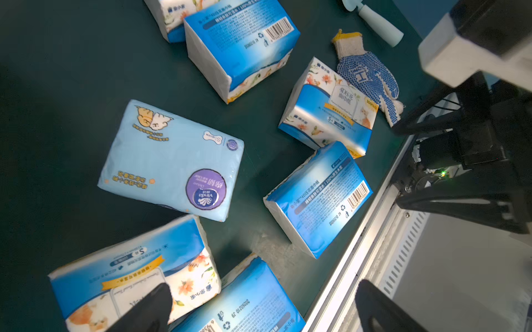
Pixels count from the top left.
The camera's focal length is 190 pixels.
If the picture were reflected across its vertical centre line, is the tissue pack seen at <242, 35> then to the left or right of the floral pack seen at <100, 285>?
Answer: Left
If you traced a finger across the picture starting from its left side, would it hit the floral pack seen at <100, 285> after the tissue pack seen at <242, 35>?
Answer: No
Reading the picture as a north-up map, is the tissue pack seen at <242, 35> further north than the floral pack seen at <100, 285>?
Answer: Yes
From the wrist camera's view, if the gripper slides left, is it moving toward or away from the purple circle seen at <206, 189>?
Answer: Toward
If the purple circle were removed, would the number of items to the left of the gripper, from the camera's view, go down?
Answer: Yes
